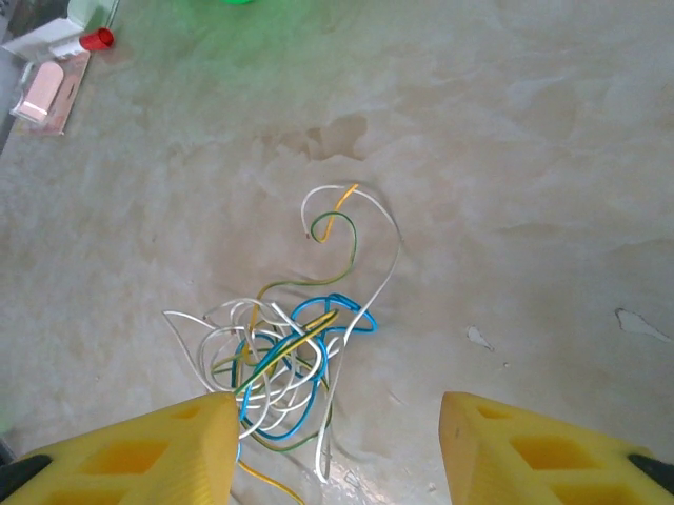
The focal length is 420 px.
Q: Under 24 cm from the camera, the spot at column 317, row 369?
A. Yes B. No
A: A.
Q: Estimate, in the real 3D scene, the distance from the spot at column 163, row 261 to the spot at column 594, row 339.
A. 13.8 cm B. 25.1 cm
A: B.
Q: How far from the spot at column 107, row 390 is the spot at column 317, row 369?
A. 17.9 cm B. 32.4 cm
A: A.
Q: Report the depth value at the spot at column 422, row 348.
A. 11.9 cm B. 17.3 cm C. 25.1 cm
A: B.
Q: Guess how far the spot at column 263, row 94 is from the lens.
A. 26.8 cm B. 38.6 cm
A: A.
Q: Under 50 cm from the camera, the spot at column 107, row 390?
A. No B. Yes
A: B.
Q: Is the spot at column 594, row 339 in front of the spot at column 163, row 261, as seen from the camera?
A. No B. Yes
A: B.
